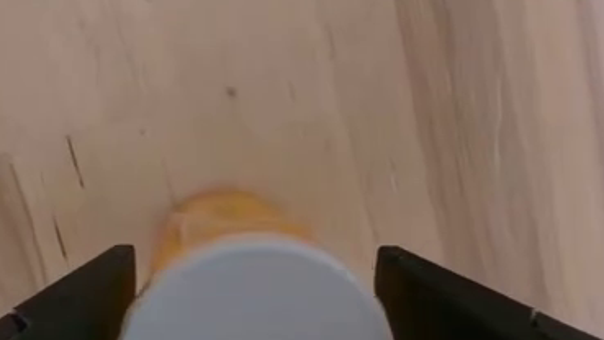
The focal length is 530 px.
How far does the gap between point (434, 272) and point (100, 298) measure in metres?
0.06

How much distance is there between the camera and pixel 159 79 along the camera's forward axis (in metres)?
0.14

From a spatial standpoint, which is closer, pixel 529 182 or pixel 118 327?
pixel 118 327

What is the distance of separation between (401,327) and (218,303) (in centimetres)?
3.7

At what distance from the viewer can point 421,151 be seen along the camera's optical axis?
15.2 centimetres

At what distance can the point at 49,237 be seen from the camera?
0.437 feet

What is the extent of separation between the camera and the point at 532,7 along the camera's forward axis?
154mm

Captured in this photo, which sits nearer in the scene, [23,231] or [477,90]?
[23,231]

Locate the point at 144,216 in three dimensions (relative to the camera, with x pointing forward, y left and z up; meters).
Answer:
(0.139, 0.042, -0.013)

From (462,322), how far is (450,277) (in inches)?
0.54

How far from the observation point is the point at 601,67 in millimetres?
160

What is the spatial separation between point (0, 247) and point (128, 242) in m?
0.03

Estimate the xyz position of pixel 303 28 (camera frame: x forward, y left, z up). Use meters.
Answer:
(0.141, 0.000, 0.037)

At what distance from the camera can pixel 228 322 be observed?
0.08m

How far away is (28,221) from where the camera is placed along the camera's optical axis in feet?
0.43

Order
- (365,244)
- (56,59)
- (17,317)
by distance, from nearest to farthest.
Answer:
1. (17,317)
2. (56,59)
3. (365,244)

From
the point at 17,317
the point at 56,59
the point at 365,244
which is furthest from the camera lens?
the point at 365,244

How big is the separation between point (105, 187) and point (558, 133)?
12.6cm

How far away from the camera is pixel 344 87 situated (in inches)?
5.73

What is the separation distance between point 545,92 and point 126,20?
115 millimetres

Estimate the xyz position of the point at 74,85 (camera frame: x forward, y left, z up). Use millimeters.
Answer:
(131, 59, 22)

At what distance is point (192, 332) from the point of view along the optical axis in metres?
0.08

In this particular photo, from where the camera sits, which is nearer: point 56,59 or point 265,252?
point 265,252
